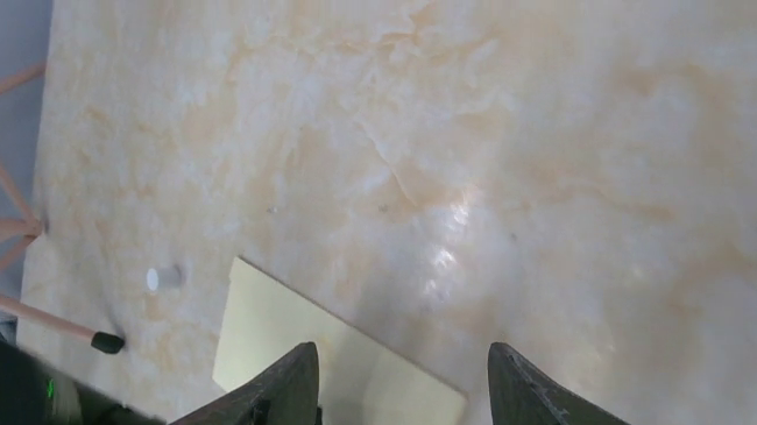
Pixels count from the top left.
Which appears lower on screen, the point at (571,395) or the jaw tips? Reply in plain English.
The point at (571,395) is lower in the picture.
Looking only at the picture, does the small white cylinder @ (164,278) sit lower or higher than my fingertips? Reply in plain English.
In the picture, the small white cylinder @ (164,278) appears higher than the fingertips.
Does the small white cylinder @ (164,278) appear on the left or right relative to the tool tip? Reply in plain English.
Compared with the jaws, the small white cylinder @ (164,278) is off to the left.
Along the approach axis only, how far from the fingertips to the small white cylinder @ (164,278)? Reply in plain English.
The small white cylinder @ (164,278) lies ahead of the gripper tips, along the gripper axis, by 20.3 centimetres.
